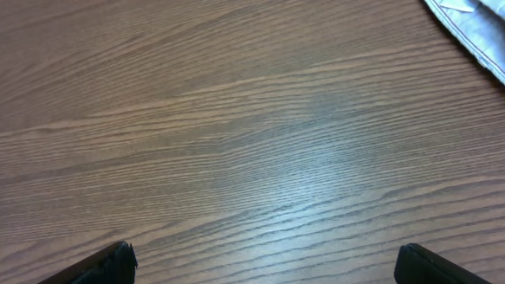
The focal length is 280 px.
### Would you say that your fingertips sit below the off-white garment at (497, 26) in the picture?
Yes.

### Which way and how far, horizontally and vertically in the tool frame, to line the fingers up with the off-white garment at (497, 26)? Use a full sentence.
The sideways and vertical offset from the gripper's axis to the off-white garment at (497, 26) is 9.0 inches right and 2.9 inches up.

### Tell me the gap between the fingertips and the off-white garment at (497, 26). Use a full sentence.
The gap from the gripper tips to the off-white garment at (497, 26) is around 13.2 inches.

